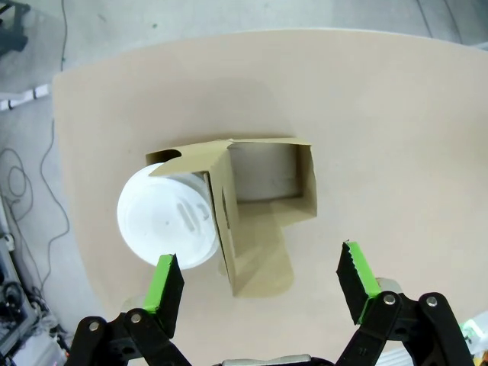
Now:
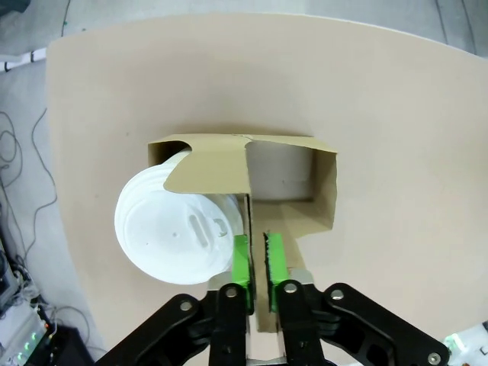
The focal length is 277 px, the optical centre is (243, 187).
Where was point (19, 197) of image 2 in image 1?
[32, 230]
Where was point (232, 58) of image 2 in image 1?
[214, 75]
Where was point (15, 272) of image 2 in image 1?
[33, 303]
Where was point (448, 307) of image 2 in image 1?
[456, 291]
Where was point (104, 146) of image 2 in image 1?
[109, 164]
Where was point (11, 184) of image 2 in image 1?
[23, 218]
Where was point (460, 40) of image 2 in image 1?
[446, 33]
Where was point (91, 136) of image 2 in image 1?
[98, 157]
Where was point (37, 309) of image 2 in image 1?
[57, 338]
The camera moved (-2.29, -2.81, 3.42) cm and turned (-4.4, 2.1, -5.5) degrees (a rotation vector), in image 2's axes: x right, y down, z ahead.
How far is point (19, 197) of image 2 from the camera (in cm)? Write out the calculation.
In image 1: (32, 230)
Lens distortion: too large to triangulate
Depth ≈ 130.2 cm
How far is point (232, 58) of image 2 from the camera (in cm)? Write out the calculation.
In image 1: (214, 75)
Lens distortion: too large to triangulate
Depth ≈ 30.8 cm
